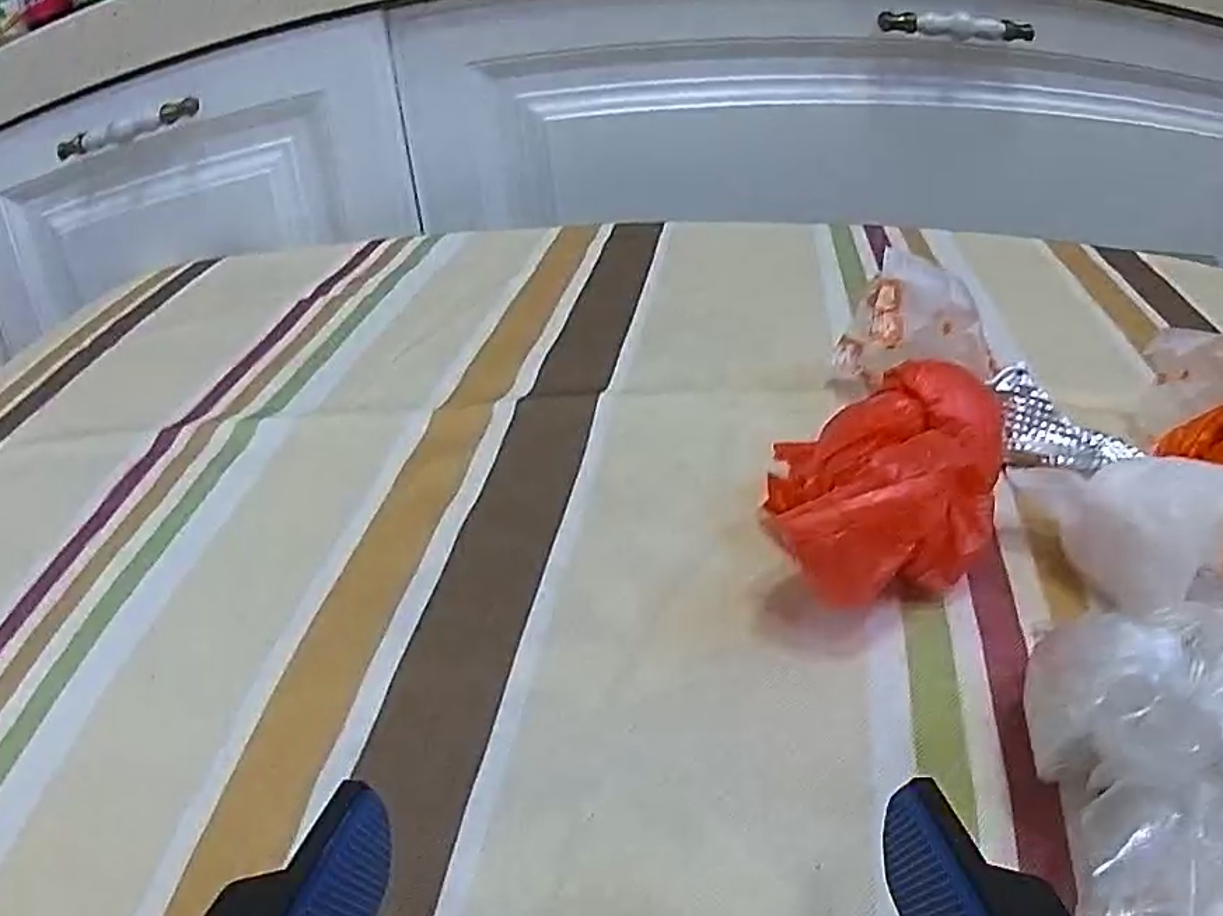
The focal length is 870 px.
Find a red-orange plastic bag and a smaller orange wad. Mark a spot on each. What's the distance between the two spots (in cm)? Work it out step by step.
Red-orange plastic bag: at (883, 485), depth: about 18.6 cm
Smaller orange wad: at (1216, 434), depth: about 21.2 cm
Offset in the image plane: about 11.8 cm
Depth offset = 21.2 - 18.6 = 2.6 cm
Distance = sqrt(offset in the image plane^2 + depth offset^2) = sqrt(11.8^2 + 2.6^2) = 12.1 cm
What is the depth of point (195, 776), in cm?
18.9
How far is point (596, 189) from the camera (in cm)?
57.3
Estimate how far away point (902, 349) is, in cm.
27.2
